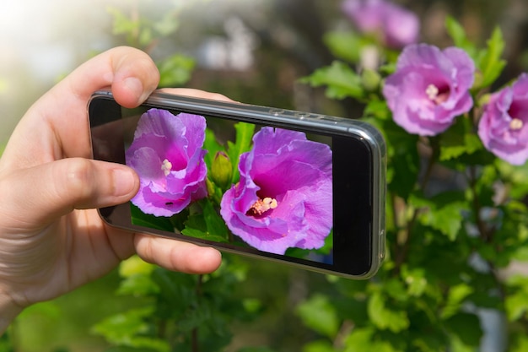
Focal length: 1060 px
**Question:** Kindly provide the distance between the smartphone at (250, 179) and the spot at pixel (218, 196). Round it.
**Answer:** 1 inch

**Question:** How much distance separates the camera from the smartphone at (250, 179)? Round it.
**Answer:** 19 inches

**Question:** Along the viewing direction, how far away is the spot at pixel (439, 90)? Round it.
**Answer:** 21 inches

